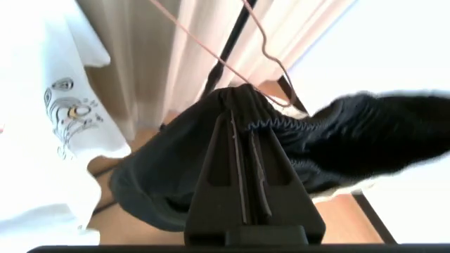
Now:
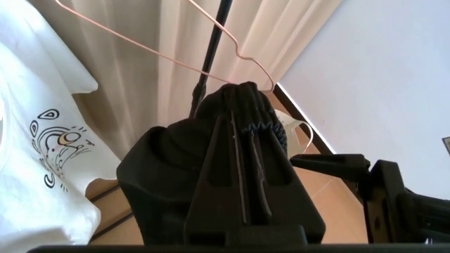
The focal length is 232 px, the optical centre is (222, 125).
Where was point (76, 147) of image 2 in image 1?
[84, 122]
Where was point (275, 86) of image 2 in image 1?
[281, 77]
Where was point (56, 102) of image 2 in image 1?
[70, 73]
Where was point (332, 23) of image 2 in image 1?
[347, 18]
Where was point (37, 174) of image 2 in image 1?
[51, 145]
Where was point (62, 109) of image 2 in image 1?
[76, 80]
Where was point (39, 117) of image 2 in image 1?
[53, 87]
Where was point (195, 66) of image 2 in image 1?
[207, 49]
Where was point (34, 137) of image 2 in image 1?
[46, 107]
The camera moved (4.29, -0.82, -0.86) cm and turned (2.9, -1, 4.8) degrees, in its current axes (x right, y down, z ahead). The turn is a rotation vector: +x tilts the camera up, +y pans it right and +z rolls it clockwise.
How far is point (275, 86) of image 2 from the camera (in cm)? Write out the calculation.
Match in image 1: (281, 77)
Lens distortion: small
Without the rotation = (281, 77) rotated by (-2.9, 1, -4.8) degrees = (281, 84)
Shift in x = 281 − 275 = 6 px, too small to triangulate
Estimated depth ≈ 173.5 cm
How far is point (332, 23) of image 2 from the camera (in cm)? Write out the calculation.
Match in image 1: (347, 18)
Lens distortion: small
Without the rotation = (347, 18) rotated by (-2.9, 1, -4.8) degrees = (341, 21)
Shift in x = 341 − 332 = 9 px, too small to triangulate
Estimated depth ≈ 122.6 cm
